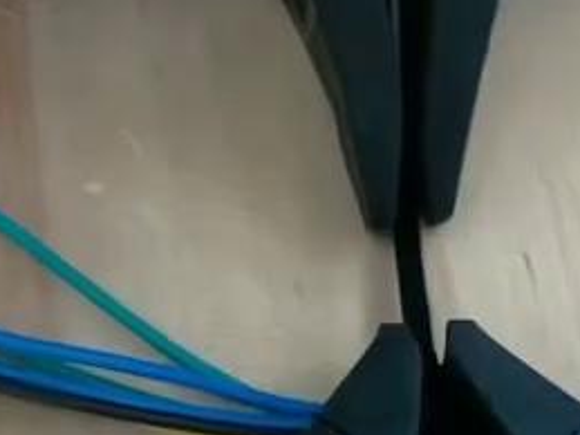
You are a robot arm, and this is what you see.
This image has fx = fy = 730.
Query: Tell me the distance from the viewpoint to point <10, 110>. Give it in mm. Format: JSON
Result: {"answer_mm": 133}
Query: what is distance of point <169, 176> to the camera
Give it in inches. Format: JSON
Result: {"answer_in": 5}
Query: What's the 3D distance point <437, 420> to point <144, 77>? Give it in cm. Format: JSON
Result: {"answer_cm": 8}
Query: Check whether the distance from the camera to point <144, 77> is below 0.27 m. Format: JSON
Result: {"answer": true}
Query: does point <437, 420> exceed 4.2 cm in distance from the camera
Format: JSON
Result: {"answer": true}
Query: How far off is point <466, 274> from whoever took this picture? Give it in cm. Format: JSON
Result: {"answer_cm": 12}
